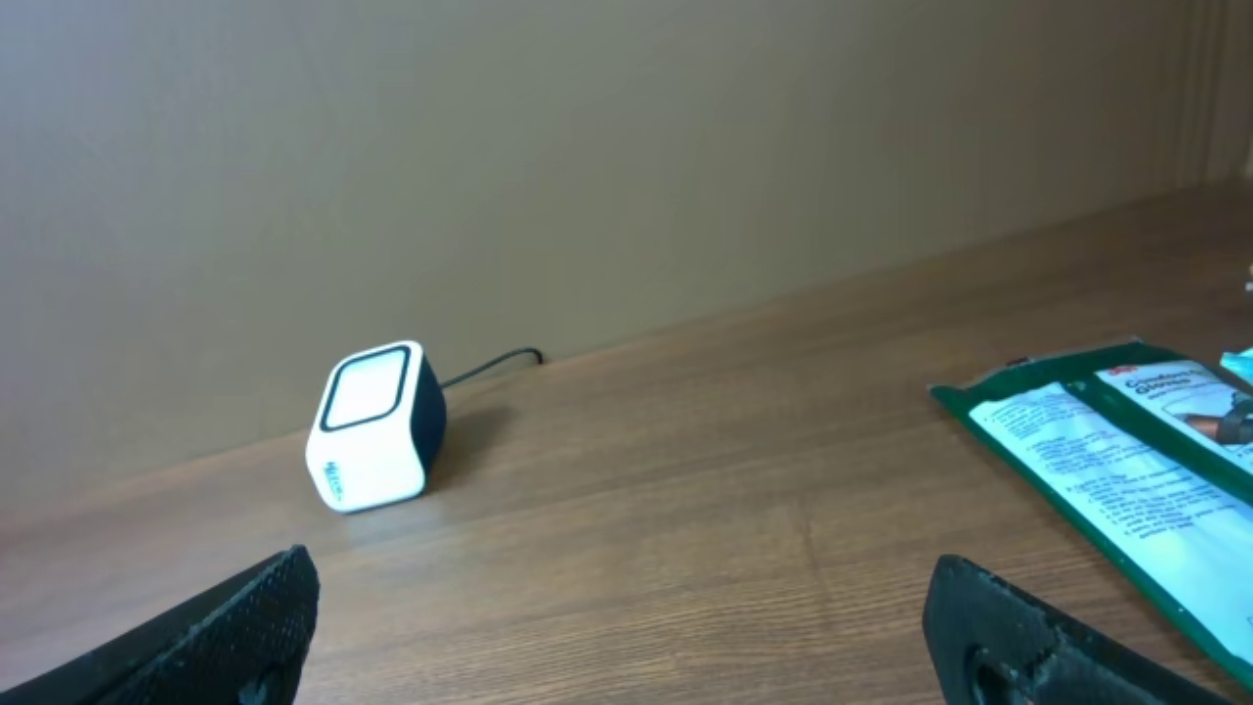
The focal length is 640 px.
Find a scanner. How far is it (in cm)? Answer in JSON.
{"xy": [376, 429], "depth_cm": 47.8}
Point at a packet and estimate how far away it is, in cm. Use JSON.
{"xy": [1107, 470], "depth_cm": 31.7}
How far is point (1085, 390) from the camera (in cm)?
36.7
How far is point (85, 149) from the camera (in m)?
0.550
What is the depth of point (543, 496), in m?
0.446
